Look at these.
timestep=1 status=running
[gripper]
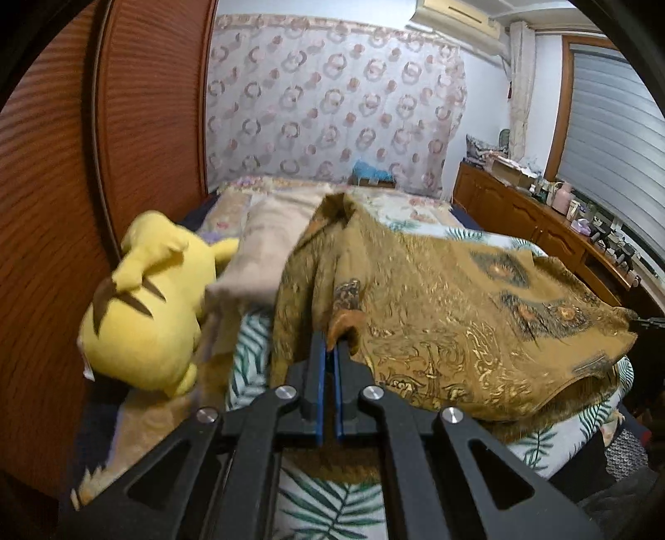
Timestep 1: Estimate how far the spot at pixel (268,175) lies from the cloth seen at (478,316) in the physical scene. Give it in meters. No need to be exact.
2.12

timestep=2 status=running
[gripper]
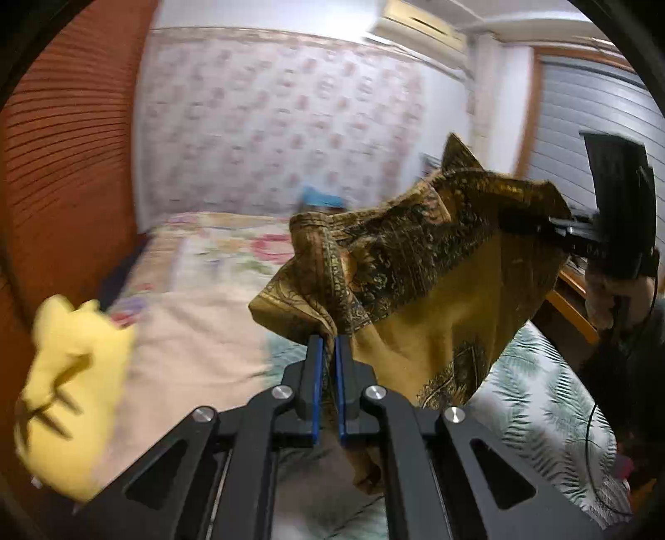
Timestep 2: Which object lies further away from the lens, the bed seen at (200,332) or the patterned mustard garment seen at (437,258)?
bed

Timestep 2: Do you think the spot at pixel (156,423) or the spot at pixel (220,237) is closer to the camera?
spot at pixel (156,423)

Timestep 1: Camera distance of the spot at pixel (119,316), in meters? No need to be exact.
0.30

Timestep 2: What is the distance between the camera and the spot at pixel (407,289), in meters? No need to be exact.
0.16

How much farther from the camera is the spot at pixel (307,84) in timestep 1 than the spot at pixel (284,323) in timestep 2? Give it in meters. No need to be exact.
1.48

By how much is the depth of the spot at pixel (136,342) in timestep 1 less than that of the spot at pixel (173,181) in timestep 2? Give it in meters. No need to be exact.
1.31

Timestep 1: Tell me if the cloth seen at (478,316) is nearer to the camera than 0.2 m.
No.

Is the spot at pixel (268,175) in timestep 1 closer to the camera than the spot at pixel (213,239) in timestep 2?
No.

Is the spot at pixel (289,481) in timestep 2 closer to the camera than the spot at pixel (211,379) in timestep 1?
Yes.

